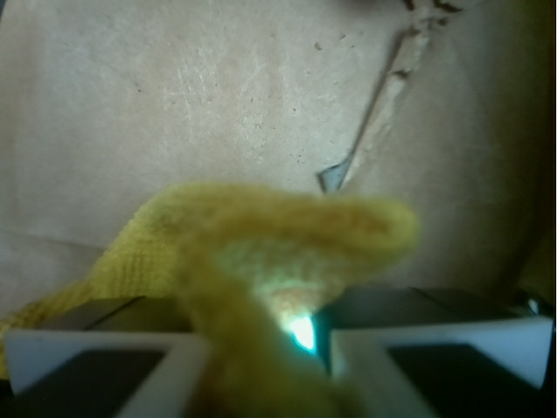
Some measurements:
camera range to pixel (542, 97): 8 cm
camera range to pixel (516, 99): 8 cm
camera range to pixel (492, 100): 8 cm
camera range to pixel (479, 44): 8 cm
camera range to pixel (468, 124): 8 cm
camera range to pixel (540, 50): 8 cm
